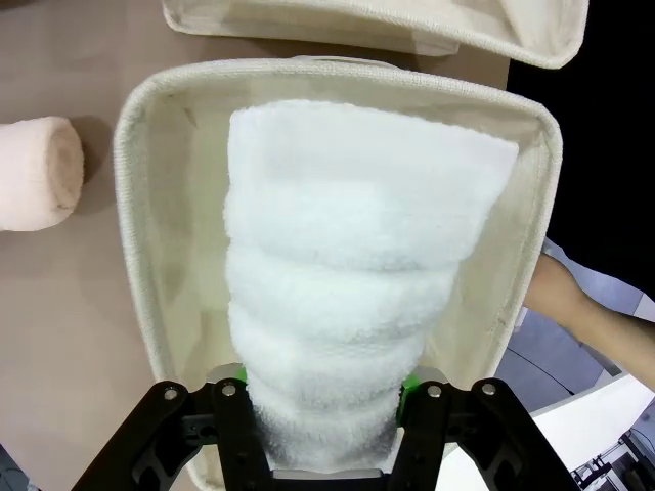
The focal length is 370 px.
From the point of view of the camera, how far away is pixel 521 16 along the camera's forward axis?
0.164 m

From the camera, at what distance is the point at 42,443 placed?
33.0cm

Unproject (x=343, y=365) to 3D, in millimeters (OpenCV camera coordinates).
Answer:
(4, 29, 91)

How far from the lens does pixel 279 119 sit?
0.075 meters

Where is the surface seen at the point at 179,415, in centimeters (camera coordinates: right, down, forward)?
(-4.2, 4.7, 9.4)

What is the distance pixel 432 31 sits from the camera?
12.9cm

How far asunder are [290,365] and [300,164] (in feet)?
0.164

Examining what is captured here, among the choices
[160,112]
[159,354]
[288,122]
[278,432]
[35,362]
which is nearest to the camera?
[288,122]

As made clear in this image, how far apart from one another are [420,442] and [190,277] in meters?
0.228

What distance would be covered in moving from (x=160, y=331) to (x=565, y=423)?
86.8 centimetres

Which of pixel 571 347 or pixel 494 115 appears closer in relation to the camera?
pixel 494 115

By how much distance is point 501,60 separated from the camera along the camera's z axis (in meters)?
0.268

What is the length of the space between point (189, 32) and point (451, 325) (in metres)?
0.289

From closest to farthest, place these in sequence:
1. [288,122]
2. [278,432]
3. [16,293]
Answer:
[288,122], [278,432], [16,293]

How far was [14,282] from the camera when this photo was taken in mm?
243

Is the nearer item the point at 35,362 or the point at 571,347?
the point at 35,362

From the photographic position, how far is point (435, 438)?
0.086m

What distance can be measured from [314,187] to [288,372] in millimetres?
48

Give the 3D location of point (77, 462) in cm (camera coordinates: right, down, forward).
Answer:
(-33.6, 28.3, 35.7)

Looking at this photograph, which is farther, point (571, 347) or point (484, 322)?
point (571, 347)

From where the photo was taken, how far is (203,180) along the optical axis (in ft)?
0.826

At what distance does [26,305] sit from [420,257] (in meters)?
0.343

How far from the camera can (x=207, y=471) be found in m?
0.220
